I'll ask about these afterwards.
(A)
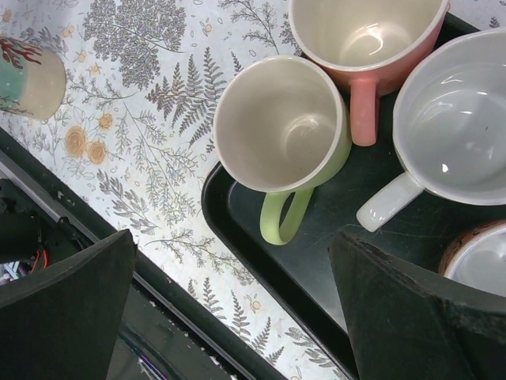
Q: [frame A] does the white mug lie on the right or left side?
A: right
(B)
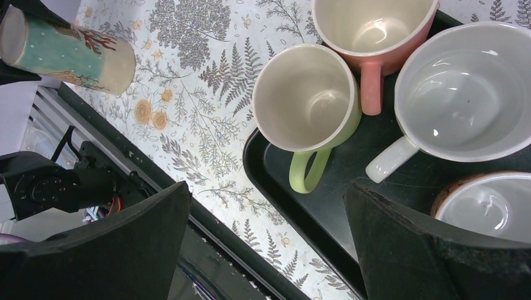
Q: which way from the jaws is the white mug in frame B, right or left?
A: right
